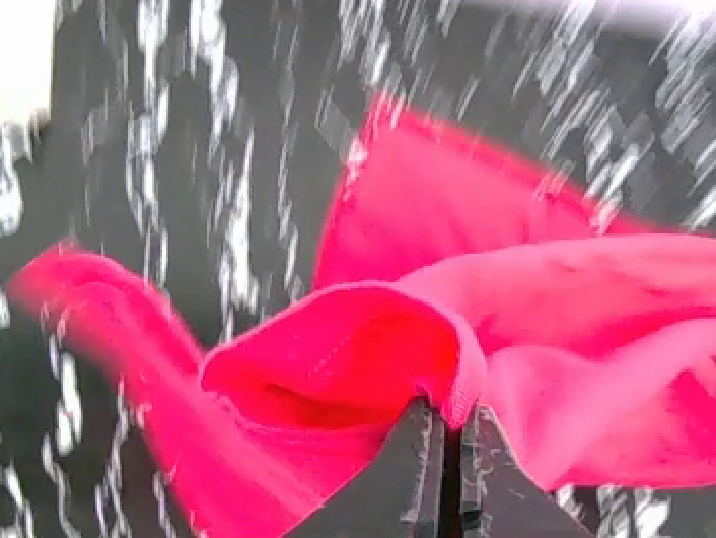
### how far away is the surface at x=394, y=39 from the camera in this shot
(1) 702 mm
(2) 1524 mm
(1)

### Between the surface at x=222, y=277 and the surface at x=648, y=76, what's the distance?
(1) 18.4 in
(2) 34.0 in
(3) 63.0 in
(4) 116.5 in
(1)

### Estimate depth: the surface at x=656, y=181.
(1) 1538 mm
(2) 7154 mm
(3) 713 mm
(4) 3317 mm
(3)

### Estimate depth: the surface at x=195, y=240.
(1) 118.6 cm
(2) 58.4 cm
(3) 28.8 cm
(2)

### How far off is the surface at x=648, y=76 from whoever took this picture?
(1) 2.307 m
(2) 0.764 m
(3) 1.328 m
(2)

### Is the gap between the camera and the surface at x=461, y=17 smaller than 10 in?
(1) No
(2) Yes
(1)

